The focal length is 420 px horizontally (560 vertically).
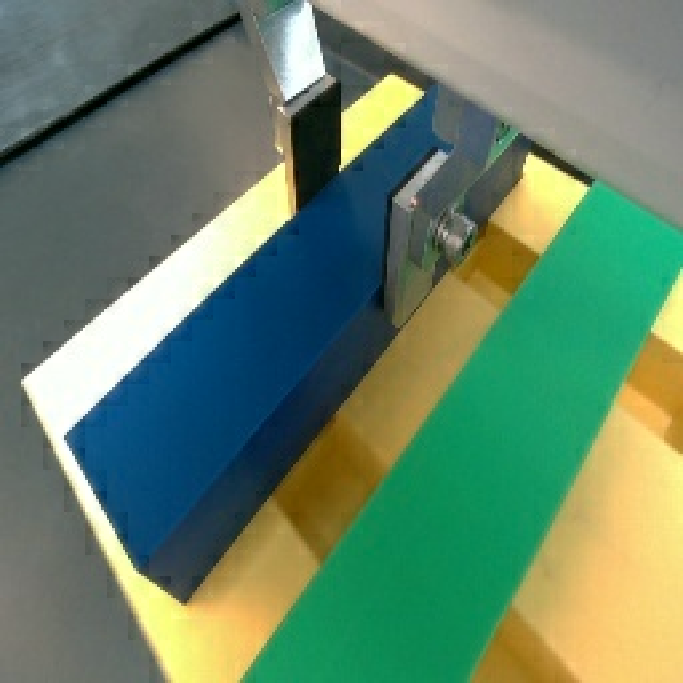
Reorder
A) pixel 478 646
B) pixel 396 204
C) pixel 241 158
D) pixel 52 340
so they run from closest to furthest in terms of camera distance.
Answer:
pixel 478 646
pixel 396 204
pixel 52 340
pixel 241 158

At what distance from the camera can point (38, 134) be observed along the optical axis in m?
0.334

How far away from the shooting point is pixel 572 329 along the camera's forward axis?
5.15 inches

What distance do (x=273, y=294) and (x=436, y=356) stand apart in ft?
0.214

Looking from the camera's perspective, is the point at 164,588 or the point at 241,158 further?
the point at 241,158

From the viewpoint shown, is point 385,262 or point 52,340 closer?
point 385,262

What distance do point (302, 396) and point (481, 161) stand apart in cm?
7.2

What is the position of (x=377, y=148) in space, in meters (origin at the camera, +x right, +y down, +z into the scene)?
(0.018, -0.059, 0.169)

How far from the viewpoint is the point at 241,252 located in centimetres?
19.1

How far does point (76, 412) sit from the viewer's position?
6.21 inches

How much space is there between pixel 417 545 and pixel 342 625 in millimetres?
23

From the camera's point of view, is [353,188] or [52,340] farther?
[52,340]

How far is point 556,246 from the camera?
0.481 ft

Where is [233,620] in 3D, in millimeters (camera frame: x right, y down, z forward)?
(-30, 62, 122)

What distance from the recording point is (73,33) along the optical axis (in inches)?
13.59

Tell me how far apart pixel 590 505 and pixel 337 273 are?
0.324 ft

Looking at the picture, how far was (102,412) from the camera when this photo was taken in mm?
121

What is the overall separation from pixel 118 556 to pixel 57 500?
92 mm

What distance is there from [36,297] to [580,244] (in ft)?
0.975

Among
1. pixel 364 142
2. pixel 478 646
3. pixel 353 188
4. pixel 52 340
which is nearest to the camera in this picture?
pixel 478 646

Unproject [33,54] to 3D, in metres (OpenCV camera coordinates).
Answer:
(-0.242, -0.173, 0.332)

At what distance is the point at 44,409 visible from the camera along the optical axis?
0.522 ft

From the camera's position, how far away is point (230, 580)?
128mm
